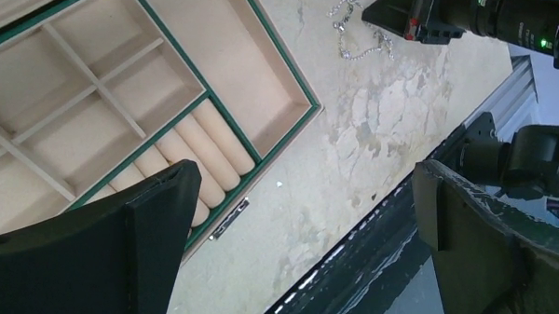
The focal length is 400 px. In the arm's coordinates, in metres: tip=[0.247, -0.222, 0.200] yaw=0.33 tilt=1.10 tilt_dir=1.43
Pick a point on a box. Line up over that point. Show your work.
Box: at (141, 75)
Spot straight below the gripper: (142, 152)
Offset right in the picture ≈ -0.018 m
Offset up in the picture ≈ 0.049 m
Picture right, in the arm's axes = (cos(yaw), sin(yaw)) = (cos(0.33), sin(0.33)) = (0.946, 0.324)
Picture up, in the arm's axes = (-sin(yaw), cos(yaw)) = (-0.324, 0.946)
Move = offset right × picture right + offset up × picture up = -0.018 × (0.946, 0.324) + 0.049 × (-0.324, 0.946) = (-0.033, 0.041) m
Target = tip + move = (0.247, -0.222) + (-0.033, 0.041) = (0.214, -0.181) m
Length of the move = √((-0.033)² + 0.041²) = 0.053 m
Lined up before moving (within 0.02 m)? 0.053 ≥ 0.02, so no
